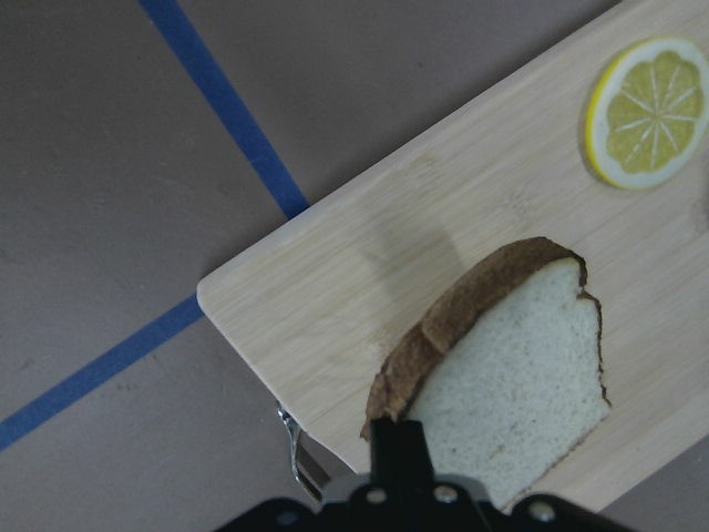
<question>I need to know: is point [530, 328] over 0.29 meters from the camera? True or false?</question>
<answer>false</answer>
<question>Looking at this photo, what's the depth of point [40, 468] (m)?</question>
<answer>Around 0.205 meters.</answer>
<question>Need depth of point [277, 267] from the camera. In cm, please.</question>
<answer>It's roughly 18.8 centimeters from the lens.</answer>
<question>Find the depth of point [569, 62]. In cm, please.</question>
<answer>It's 19.1 centimeters away.</answer>
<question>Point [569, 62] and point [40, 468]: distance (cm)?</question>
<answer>Just about 26.1 centimeters.</answer>
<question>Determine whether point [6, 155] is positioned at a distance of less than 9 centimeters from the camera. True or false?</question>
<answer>false</answer>
